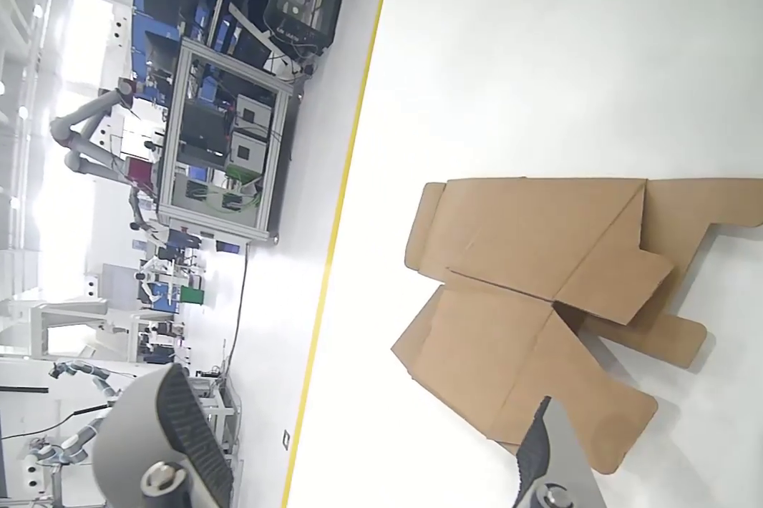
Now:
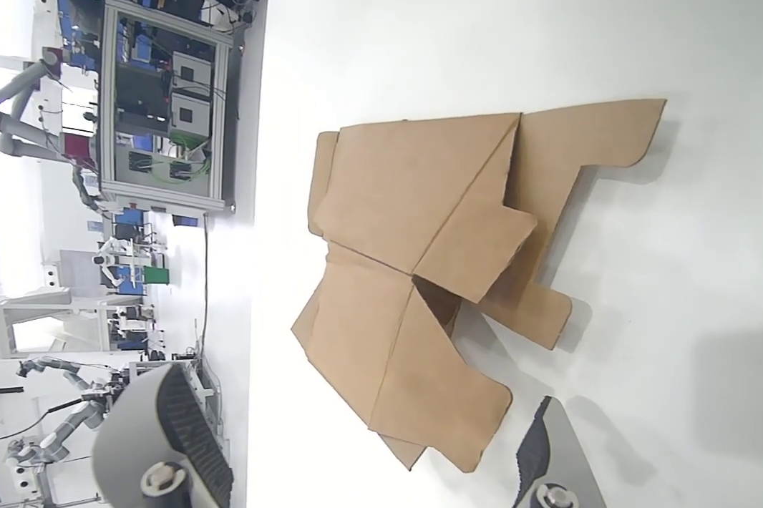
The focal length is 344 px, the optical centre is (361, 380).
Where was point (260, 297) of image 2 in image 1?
[330, 318]
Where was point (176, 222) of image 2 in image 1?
[219, 248]
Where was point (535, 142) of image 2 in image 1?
[662, 203]
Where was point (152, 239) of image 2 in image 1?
[192, 262]
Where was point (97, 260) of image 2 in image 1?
[139, 276]
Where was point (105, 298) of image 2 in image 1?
[139, 312]
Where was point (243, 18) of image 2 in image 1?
[304, 70]
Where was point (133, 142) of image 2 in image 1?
[188, 171]
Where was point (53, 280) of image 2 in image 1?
[92, 291]
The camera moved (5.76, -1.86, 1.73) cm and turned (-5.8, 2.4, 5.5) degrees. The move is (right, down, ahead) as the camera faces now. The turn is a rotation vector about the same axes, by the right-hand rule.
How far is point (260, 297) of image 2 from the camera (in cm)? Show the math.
Same point in image 1: (330, 318)
Lens distortion: small
Without the rotation = (330, 318) rotated by (5.8, -2.4, -5.5) degrees = (307, 285)
Parallax in x = 307 - 260 = 47 px
Pixels from centre = 307 - 361 = -54 px
Depth = (focal length * move right - pixels from centre * move ahead) / parallax = (344 * 5.76 - (-54) * 1.73) / 47 = (1981.44 - (-93.42)) / 47 = 2074.86 / 47 = 44.1 cm
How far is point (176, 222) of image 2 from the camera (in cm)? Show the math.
Same point in image 1: (219, 248)
Lens distortion: small
Without the rotation = (219, 248) rotated by (5.8, -2.4, -5.5) degrees = (180, 219)
Parallax in x = 180 - 176 = 4 px, too small to triangulate
Depth: about 386.2 cm
